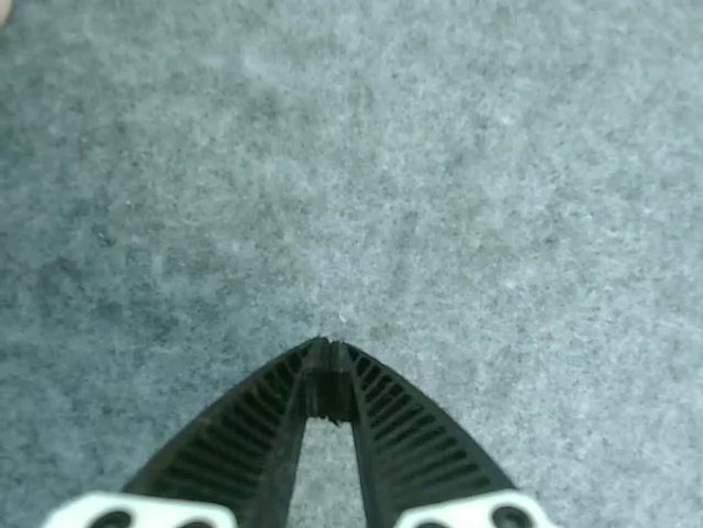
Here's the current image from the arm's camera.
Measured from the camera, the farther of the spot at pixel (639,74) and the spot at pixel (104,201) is the spot at pixel (639,74).
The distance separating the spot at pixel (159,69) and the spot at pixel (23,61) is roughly 3.6 centimeters.
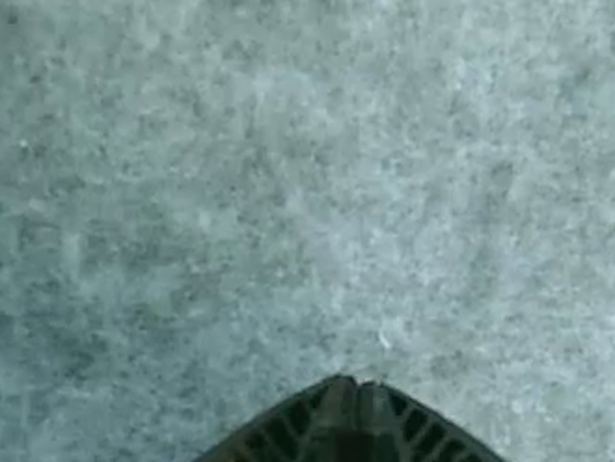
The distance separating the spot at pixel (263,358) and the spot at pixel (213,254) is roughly 1.9 centimeters.
